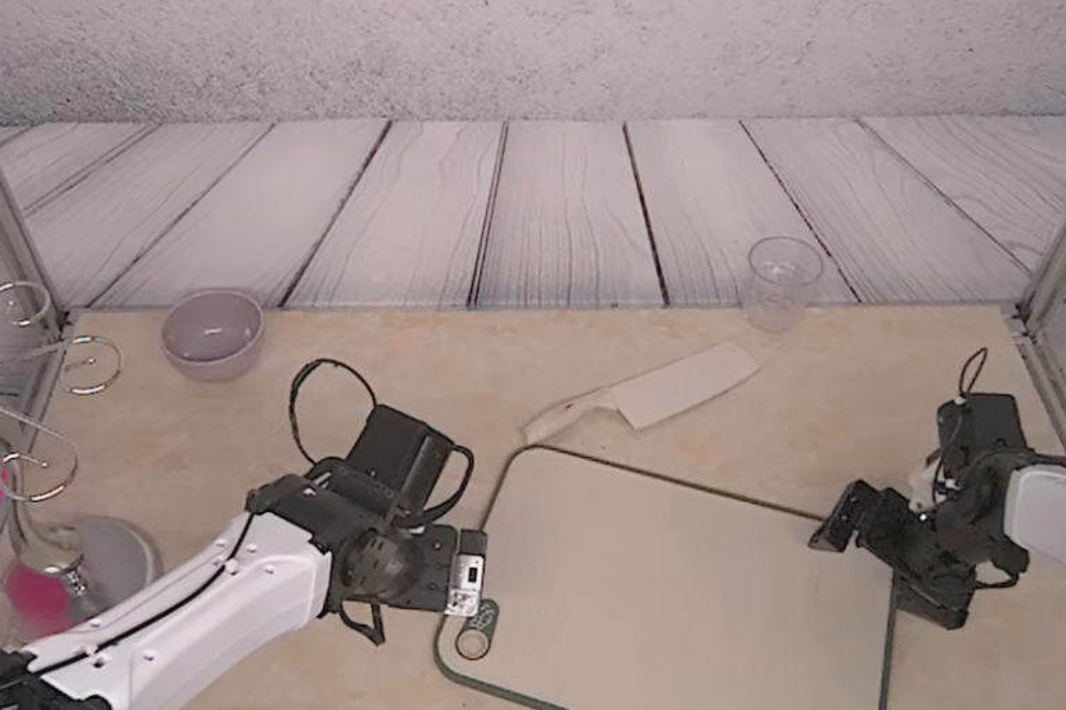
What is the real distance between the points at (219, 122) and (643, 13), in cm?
44.4
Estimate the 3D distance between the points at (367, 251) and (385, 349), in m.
0.115
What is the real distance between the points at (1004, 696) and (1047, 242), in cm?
55.3
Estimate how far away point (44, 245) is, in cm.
120.2
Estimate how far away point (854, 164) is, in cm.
112.2
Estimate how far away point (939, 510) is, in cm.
84.7
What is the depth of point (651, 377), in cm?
117.2
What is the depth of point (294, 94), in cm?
106.0
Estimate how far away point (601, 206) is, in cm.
116.5
